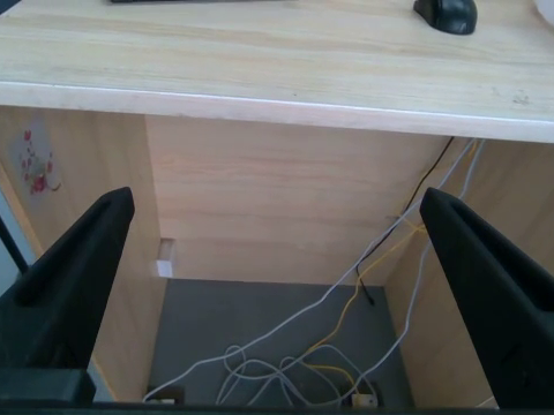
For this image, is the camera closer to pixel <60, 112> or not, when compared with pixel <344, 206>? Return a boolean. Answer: true
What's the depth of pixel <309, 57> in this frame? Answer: 34.3 cm
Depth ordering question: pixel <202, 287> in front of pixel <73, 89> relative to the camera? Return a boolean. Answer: false
